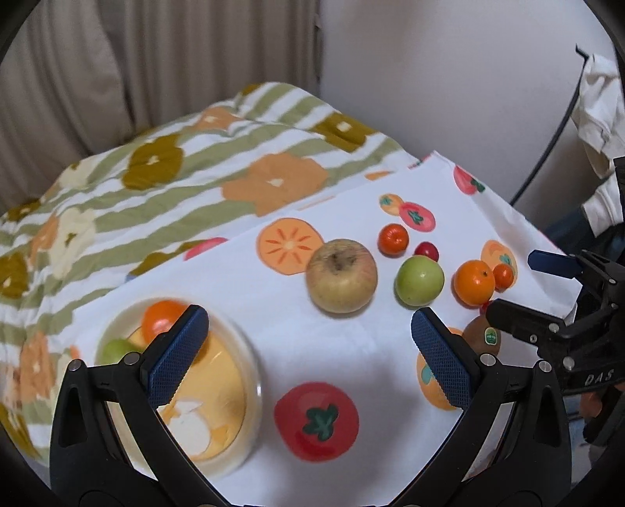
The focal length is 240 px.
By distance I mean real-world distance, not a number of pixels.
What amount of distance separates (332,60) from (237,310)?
1304 millimetres

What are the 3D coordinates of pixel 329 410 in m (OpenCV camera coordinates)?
(0.018, 0.161, 0.185)

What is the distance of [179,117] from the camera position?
37.23 inches

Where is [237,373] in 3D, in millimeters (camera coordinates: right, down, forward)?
(-70, 128, 197)

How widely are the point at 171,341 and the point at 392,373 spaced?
0.21 meters

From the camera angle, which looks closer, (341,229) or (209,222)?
(341,229)

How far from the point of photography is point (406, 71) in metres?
0.74

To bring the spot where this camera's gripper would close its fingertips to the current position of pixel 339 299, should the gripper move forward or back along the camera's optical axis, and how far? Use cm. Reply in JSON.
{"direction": "forward", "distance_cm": 8.1}

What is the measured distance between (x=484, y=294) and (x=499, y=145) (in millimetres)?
680

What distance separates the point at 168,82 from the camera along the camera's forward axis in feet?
2.59

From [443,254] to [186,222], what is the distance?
0.56 meters

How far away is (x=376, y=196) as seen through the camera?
36.4 cm

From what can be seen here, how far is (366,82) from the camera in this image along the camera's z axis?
0.94 m

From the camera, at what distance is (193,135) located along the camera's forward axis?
0.68 metres

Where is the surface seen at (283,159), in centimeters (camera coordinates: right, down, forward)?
(-8.1, -23.8, 68.6)

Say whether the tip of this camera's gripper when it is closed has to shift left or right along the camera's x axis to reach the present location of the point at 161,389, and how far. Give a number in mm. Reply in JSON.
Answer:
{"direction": "left", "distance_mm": 52}

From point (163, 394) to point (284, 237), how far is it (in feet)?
0.83

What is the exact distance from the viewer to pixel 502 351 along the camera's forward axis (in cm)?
20.7

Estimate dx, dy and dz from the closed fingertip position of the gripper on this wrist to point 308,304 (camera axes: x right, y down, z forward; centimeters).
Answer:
(-0.2, 3.5, 12.3)

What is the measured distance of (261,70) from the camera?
1.03 m

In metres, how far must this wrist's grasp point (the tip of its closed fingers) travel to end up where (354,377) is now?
0.13

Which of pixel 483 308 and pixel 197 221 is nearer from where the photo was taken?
pixel 483 308

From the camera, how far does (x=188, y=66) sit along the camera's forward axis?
0.80 meters

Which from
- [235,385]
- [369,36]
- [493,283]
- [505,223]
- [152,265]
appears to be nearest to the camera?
[235,385]

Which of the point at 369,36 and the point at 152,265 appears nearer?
the point at 152,265

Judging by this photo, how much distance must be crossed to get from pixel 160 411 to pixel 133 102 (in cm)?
111.5

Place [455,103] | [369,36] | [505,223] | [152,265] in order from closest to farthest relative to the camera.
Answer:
[505,223]
[152,265]
[455,103]
[369,36]
